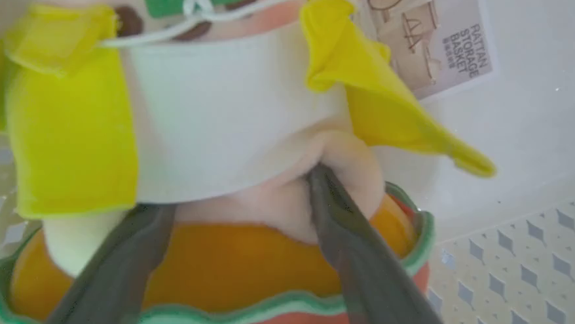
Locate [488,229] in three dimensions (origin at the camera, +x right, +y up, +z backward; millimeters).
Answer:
(94, -32, -161)

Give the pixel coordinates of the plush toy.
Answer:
(228,106)

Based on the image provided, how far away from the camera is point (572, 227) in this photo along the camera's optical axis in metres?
0.146

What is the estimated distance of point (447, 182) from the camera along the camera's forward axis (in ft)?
0.525

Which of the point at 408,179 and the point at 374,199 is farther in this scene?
the point at 408,179

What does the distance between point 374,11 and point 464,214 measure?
10.5 cm

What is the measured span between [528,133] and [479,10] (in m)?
0.058

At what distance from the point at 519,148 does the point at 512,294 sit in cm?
6.2

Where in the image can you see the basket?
[555, 290]

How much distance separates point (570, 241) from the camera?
145mm

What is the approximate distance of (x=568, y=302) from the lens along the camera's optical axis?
0.432 feet

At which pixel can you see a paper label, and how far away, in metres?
(430, 16), 0.125 metres

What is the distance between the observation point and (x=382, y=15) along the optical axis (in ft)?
0.412

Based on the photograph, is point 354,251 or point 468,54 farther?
point 468,54

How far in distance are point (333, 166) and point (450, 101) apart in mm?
73

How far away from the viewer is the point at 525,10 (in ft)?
0.405

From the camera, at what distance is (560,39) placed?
0.128 metres

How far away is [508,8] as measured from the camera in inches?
4.86

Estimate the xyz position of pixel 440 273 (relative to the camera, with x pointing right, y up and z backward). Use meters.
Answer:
(0.071, -0.052, -0.160)

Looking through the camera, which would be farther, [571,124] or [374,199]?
[571,124]
